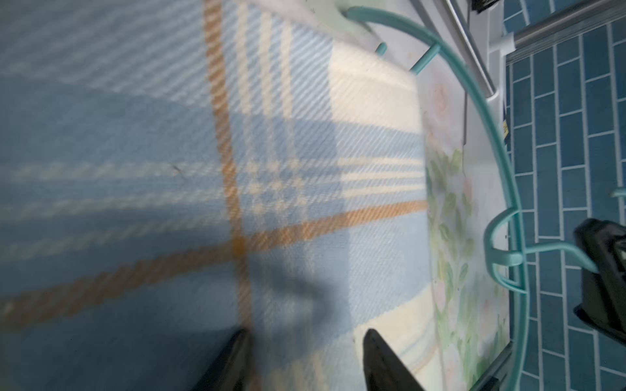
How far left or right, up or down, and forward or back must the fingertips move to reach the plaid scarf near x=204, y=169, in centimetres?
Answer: 3.6 cm left, 6.5 cm up and 1.3 cm forward from the fingertips.
